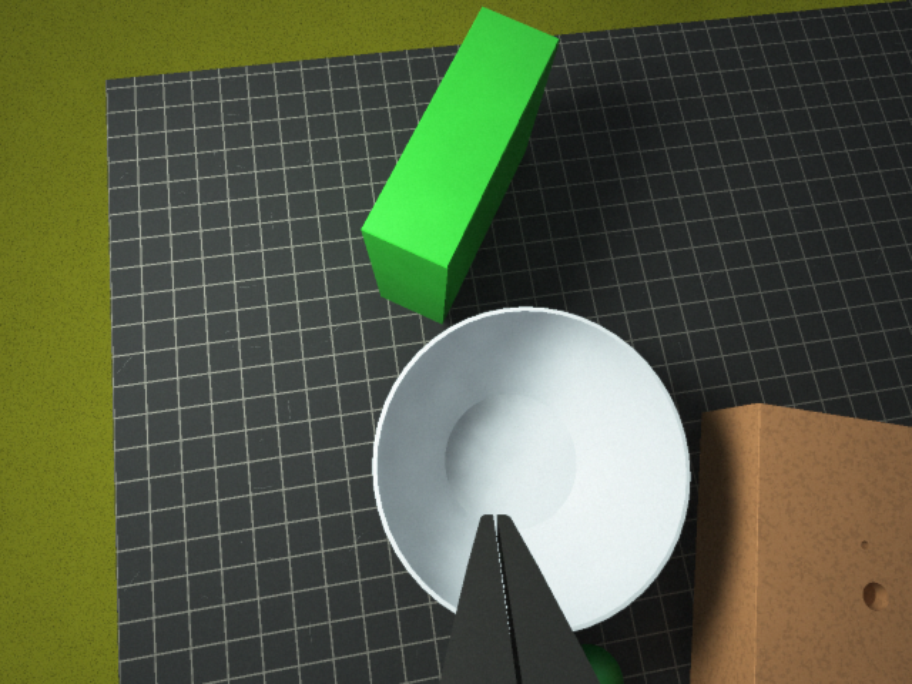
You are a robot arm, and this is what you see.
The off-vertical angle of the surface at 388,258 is 0°.
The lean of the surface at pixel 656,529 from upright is 10°.
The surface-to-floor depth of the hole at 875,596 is 0.4 in.
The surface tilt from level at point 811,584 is 0°.
